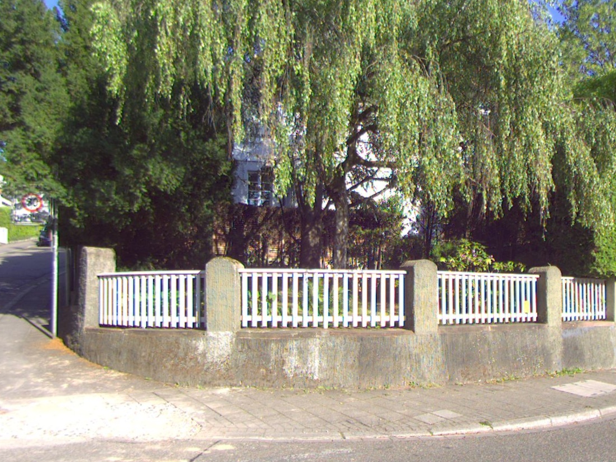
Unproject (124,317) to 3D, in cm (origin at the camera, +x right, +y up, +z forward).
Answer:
(-278, -128, 867)

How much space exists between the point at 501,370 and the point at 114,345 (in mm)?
5994

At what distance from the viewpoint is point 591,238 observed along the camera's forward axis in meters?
9.79

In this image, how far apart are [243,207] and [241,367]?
41.7 feet

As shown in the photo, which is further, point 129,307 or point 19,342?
point 19,342

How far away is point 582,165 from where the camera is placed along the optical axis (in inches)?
315

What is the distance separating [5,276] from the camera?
70.3 ft

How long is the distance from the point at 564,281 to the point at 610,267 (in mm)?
877

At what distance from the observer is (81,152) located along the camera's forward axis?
34.9 ft

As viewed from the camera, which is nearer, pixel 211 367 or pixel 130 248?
pixel 211 367

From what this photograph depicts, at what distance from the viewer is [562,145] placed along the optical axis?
822 cm

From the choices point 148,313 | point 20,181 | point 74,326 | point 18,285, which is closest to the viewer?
point 148,313

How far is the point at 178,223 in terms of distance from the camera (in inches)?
496

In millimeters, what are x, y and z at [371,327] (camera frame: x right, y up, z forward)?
(918, -1340, 7802)

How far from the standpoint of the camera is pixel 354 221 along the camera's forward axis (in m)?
21.6

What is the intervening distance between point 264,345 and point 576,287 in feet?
21.4

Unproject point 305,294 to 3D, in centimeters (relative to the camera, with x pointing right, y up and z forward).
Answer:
(-3, -98, 873)

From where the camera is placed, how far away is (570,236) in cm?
1022

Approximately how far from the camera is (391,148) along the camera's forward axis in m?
7.57

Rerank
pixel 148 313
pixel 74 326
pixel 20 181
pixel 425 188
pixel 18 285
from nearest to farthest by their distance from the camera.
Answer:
pixel 425 188, pixel 148 313, pixel 74 326, pixel 20 181, pixel 18 285

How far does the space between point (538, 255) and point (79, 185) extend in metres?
9.07

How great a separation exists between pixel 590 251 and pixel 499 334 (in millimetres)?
2756

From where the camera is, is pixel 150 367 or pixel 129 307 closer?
pixel 150 367
